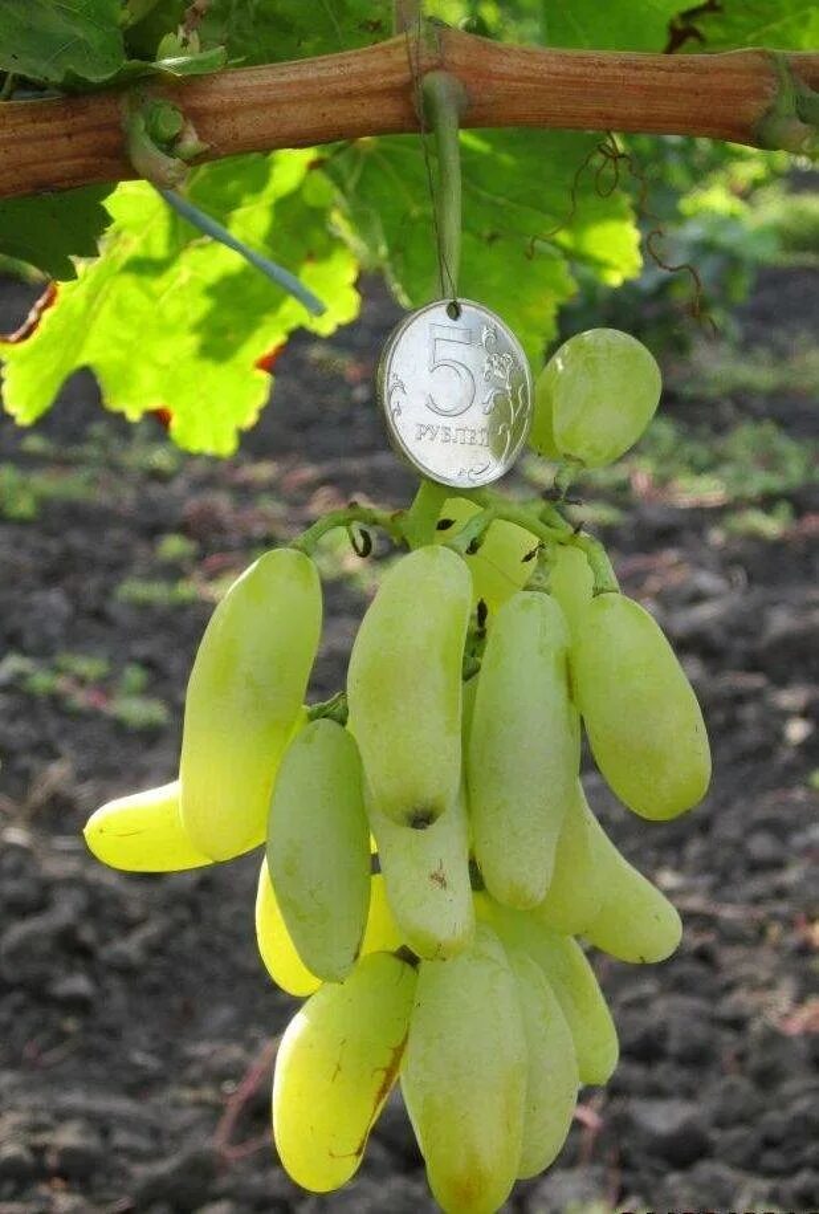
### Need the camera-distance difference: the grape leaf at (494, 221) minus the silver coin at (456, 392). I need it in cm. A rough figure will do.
About 14 cm.

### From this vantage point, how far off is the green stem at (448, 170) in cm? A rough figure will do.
About 35 cm.

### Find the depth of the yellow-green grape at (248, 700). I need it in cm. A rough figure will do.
About 35 cm.

